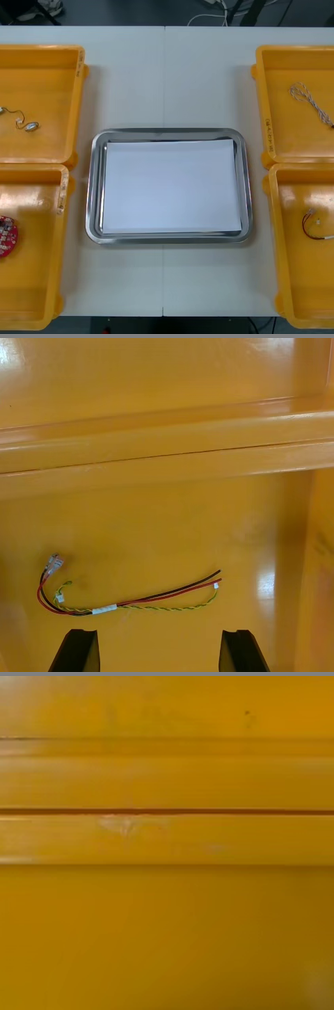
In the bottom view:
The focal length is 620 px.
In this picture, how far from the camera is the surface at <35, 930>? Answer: Approximately 25.1 centimeters.
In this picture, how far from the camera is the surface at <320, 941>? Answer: Approximately 26.3 centimeters.
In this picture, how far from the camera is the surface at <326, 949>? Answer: Approximately 26.4 centimeters.
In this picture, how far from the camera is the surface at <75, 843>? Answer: Approximately 18.2 centimeters.
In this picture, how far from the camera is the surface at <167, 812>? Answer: Approximately 18.4 centimeters.
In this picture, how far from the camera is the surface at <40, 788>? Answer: Approximately 17.8 centimeters.
